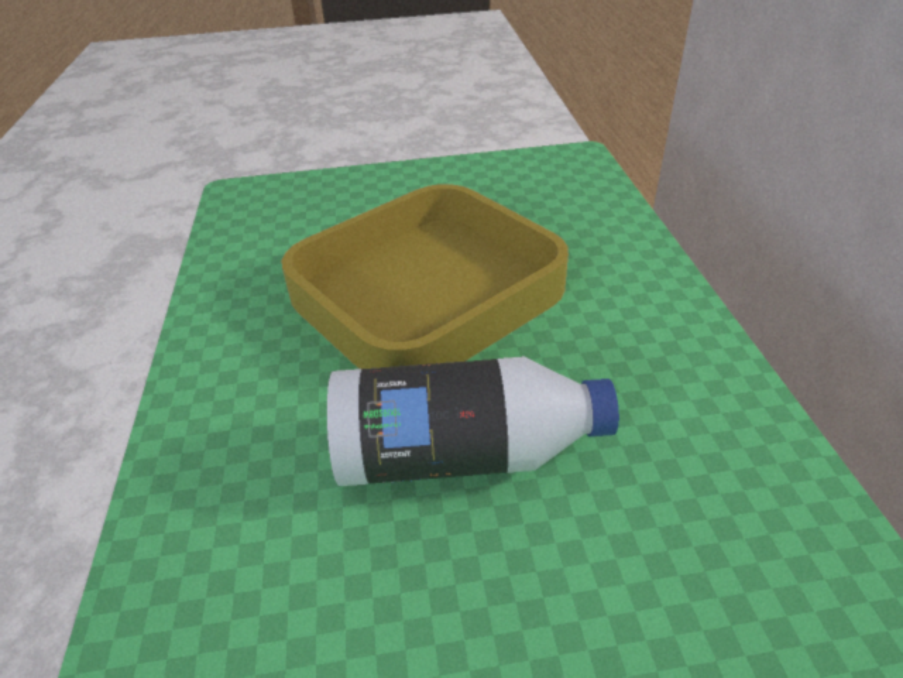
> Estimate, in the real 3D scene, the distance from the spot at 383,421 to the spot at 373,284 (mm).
186
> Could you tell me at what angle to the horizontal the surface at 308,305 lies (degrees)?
90
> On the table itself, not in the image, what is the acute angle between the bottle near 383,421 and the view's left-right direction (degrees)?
4
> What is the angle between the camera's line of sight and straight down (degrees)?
48
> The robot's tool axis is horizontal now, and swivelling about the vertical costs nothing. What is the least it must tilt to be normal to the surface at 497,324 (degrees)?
0
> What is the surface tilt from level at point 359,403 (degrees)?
19
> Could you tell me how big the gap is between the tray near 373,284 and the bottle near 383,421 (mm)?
25
